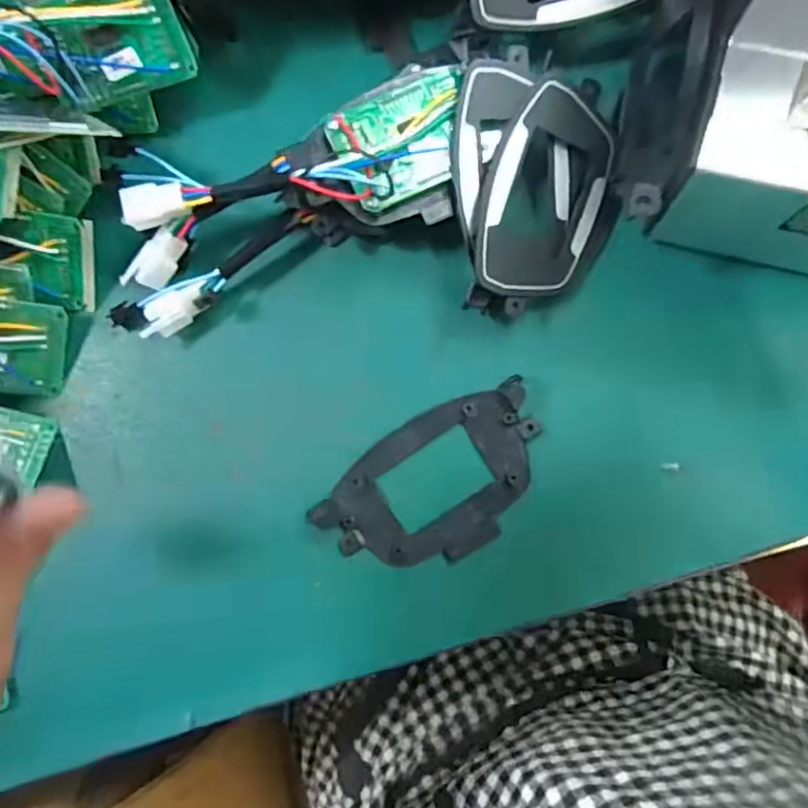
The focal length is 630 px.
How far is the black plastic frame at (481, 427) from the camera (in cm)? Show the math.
Edges: (307, 522), (523, 379)
Real size ≈ 12.9 cm
Apparent size = sqrt((523 - 307)^2 + (522 - 379)^2) = 259 px
Depth = focal length * real size / apparent size = 630 * 12.9 / 259 = 31.4 cm
